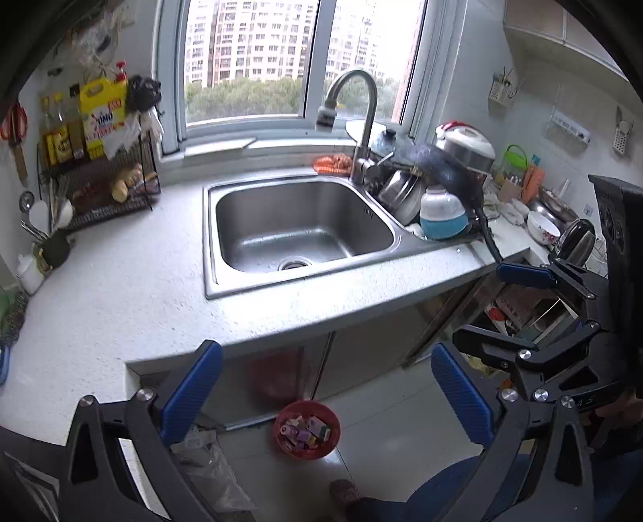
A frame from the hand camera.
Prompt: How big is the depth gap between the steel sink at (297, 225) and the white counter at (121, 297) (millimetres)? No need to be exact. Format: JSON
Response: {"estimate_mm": 449}

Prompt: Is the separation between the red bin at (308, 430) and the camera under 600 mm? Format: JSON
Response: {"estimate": false}

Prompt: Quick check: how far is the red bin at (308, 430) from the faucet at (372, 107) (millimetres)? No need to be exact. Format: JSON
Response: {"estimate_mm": 1084}

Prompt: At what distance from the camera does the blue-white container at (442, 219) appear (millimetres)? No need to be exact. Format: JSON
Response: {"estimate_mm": 518}

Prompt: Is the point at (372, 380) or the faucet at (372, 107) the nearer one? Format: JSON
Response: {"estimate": "faucet at (372, 107)"}

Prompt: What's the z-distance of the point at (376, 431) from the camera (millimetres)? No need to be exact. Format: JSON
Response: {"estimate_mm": 881}

